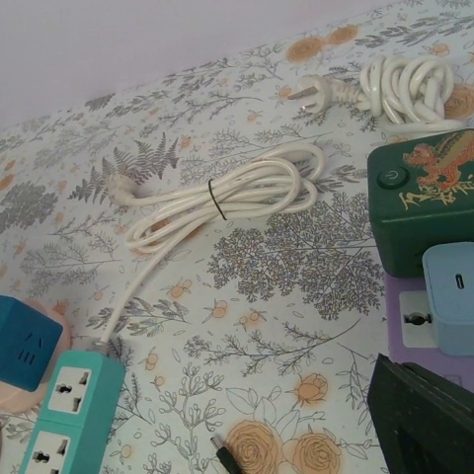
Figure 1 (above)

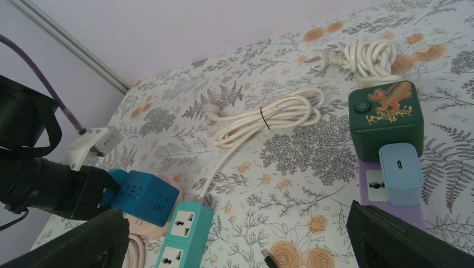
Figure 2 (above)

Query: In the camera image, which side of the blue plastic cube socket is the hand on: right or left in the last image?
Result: left
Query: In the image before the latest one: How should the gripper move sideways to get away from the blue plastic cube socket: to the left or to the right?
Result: left
